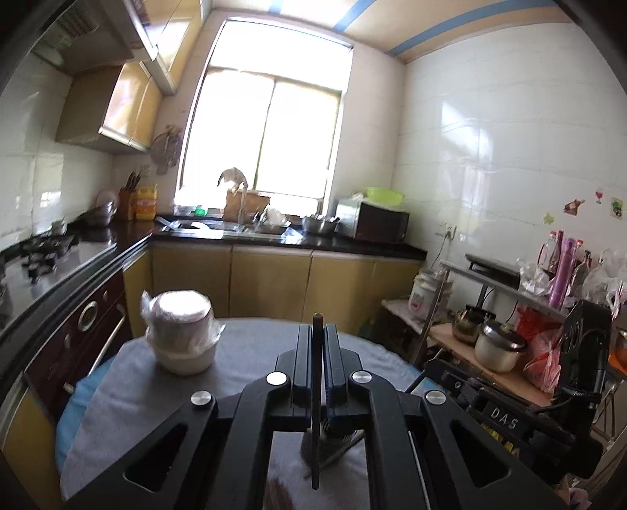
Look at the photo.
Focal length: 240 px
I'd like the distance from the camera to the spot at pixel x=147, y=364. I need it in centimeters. It's 44.0 centimeters away.
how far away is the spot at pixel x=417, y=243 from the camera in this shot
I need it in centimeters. It's 165.0 centimeters away.
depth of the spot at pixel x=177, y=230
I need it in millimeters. Close to 1110 millimeters.
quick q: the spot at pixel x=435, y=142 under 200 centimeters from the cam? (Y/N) Y.
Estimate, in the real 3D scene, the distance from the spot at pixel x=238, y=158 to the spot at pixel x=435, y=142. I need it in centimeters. The distance is about 147.2 centimeters.
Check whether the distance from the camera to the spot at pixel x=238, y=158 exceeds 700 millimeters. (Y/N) Y.
